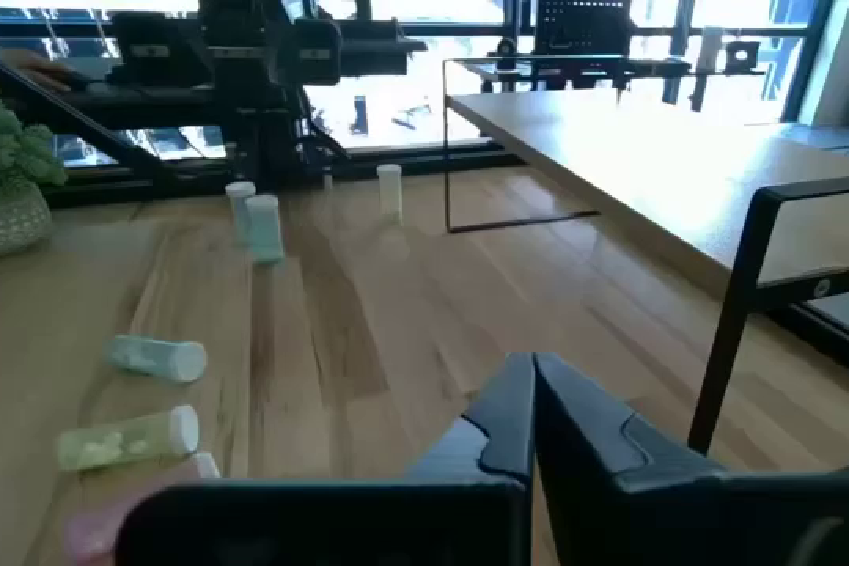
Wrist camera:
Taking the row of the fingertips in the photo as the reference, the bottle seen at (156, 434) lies below it.
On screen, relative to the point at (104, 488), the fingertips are higher.
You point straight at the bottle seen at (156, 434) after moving 0.199 metres left and 0.124 metres down.
